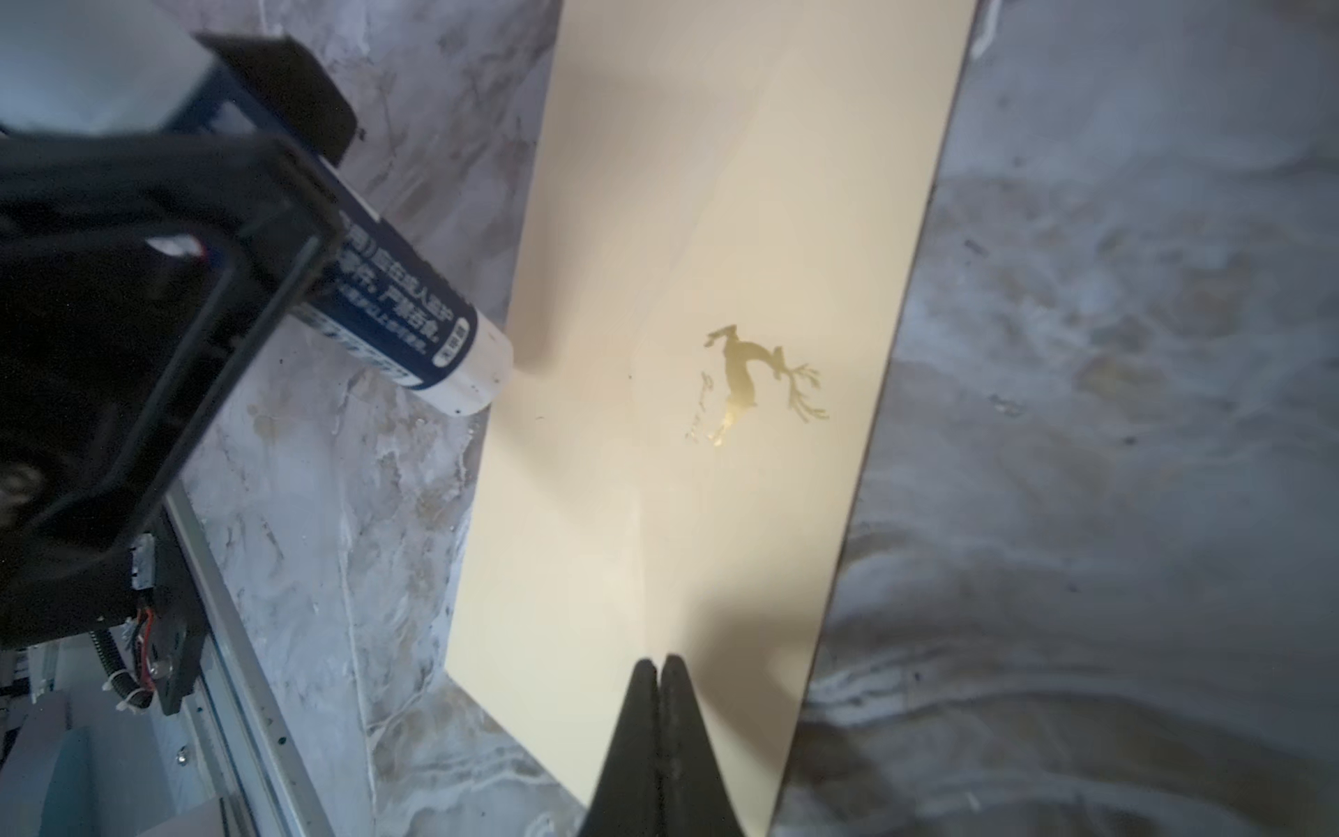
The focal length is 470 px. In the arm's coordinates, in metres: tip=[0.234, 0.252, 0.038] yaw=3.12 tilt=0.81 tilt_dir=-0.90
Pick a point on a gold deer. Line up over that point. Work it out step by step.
Gold deer: pixel (740, 370)
Going straight down, the gripper lands at: (691, 657)
Offset right in the picture: about 0.015 m
Offset up in the picture: about 0.060 m
Picture right, in the arm's axes = (cos(yaw), sin(yaw)) = (cos(3.12), sin(3.12)) = (-1.000, 0.022)
Picture up, in the arm's axes = (-sin(yaw), cos(yaw)) = (-0.022, -1.000)
Move = offset right * picture right + offset up * picture up = 0.015 * (-1.000, 0.022) + 0.060 * (-0.022, -1.000) = (-0.016, -0.060) m
Goal = tip + move = (0.234, 0.252) + (-0.016, -0.060) = (0.218, 0.192) m
Distance to move = sqrt((-0.016)^2 + (-0.060)^2) = 0.062 m
Lined up already (within 0.02 m)? 0.062 >= 0.02, so no
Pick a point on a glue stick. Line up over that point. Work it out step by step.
Glue stick: pixel (405, 319)
Going straight down, the gripper lands at: (691, 657)
Offset right in the picture: about -0.038 m
Offset up in the picture: about 0.068 m
Picture right, in the arm's axes = (cos(yaw), sin(yaw)) = (cos(3.12), sin(3.12)) = (-1.000, 0.022)
Picture up, in the arm's axes = (-sin(yaw), cos(yaw)) = (-0.022, -1.000)
Move = offset right * picture right + offset up * picture up = -0.038 * (-1.000, 0.022) + 0.068 * (-0.022, -1.000) = (0.037, -0.069) m
Goal = tip + move = (0.234, 0.252) + (0.037, -0.069) = (0.271, 0.183) m
Distance to move = sqrt(0.037^2 + (-0.069)^2) = 0.078 m
Lined up already (within 0.02 m)? 0.078 >= 0.02, so no
